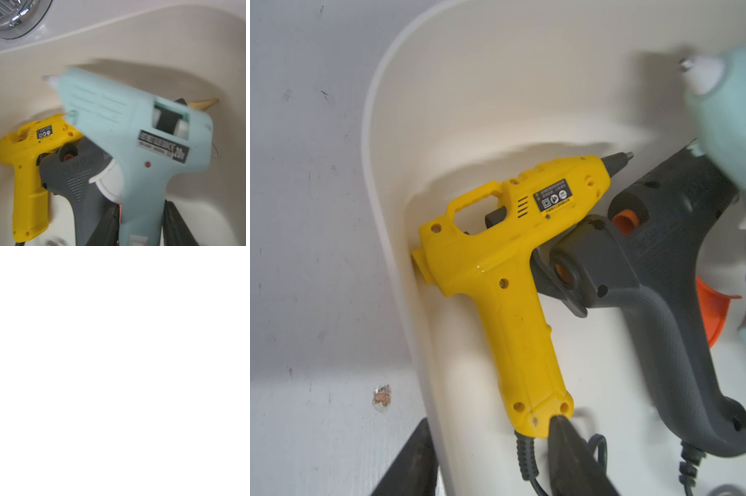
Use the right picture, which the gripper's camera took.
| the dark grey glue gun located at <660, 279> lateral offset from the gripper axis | Right 9.2cm. |
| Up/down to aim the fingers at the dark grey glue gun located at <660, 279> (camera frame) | Up. |
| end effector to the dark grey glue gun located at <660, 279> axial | 5.0cm. |
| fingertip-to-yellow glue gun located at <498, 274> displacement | Right 1.4cm / up 2.9cm / forward 3.8cm. |
